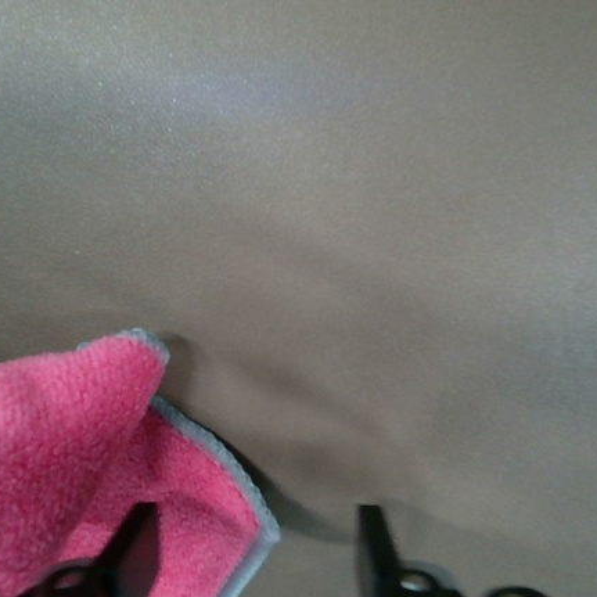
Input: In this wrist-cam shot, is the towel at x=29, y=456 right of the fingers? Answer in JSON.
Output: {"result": false}
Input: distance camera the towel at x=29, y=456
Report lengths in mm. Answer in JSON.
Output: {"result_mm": 124}
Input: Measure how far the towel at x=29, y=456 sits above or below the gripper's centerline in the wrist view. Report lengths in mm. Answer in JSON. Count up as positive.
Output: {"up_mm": 36}
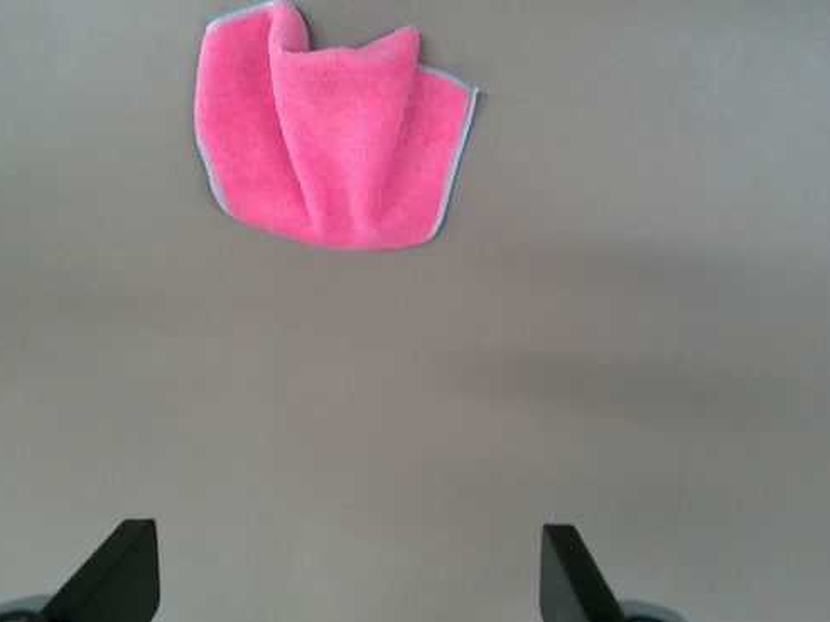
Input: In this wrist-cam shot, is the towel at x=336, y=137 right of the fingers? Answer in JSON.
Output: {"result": false}
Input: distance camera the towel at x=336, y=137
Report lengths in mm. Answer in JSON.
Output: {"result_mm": 456}
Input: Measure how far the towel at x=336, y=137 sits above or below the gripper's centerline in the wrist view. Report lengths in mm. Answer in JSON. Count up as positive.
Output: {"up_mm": 138}
